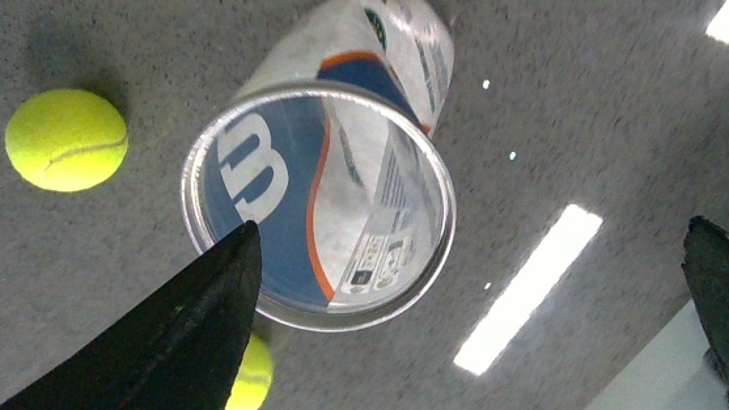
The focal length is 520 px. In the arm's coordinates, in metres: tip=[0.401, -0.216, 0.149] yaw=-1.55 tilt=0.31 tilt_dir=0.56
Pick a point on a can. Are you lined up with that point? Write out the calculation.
Can: at (321, 189)
Spot straight below the gripper: (491, 68)
Error right in the image ≈ -0.048 m
Error up in the image ≈ -0.014 m
Image right, in the arm's axes = (cos(yaw), sin(yaw)) = (cos(-1.55), sin(-1.55)) = (0.021, -1.000)
Image up, in the arm's axes = (-sin(yaw), cos(yaw)) = (1.000, 0.021)
Move = error right × image right + error up × image up = -0.048 × (0.021, -1.000) + (-0.014) × (1.000, 0.021) = (-0.015, 0.048) m
New position = tip + move = (0.401, -0.216) + (-0.015, 0.048) = (0.386, -0.168) m
Distance to move = √((-0.015)² + 0.048²) = 0.050 m
Lined up (within 0.02 m)? 0.050 ≥ 0.02, so no
